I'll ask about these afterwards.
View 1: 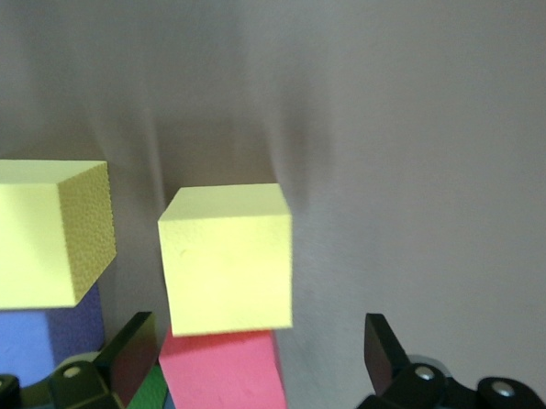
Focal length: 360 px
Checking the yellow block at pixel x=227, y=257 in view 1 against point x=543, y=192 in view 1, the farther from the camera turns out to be point x=543, y=192 in view 1.
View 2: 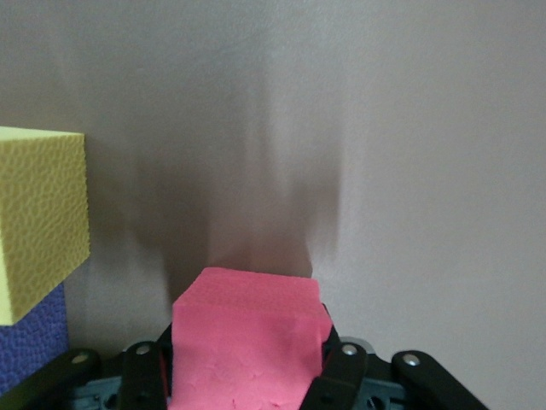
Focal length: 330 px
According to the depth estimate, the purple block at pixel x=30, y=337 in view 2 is 14.0 centimetres from the camera.
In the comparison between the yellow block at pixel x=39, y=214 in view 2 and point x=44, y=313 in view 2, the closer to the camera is the yellow block at pixel x=39, y=214 in view 2.
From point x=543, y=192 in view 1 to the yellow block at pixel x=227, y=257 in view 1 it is 22.4 centimetres.
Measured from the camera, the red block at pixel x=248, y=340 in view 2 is 12.0 centimetres away.
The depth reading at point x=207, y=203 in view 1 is 17.6 centimetres.
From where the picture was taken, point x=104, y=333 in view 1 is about 24.0 centimetres away.
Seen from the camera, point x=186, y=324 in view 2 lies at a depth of 12.0 centimetres.
